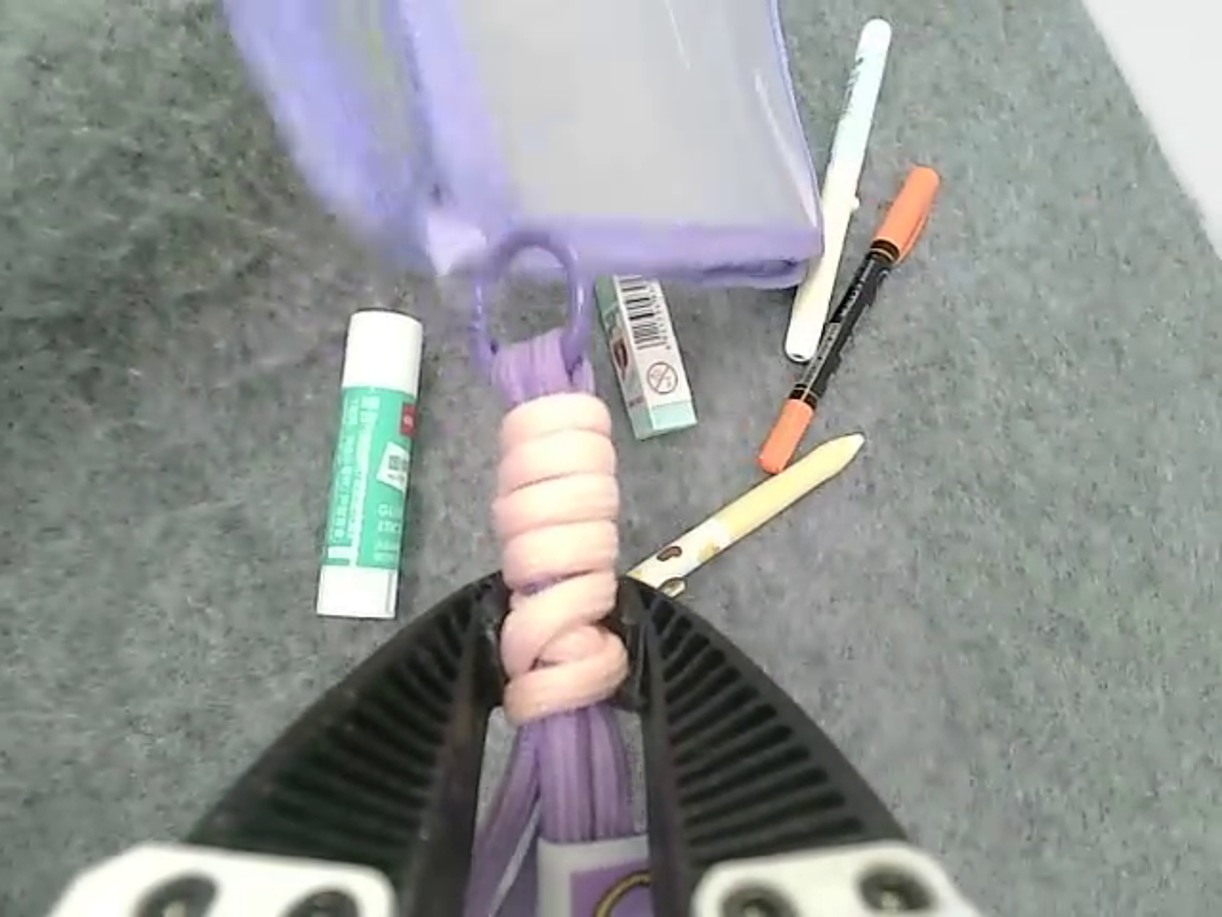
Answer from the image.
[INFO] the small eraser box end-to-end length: 4.9 centimeters
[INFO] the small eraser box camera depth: 26.2 centimeters
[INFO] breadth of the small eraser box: 2.0 centimeters
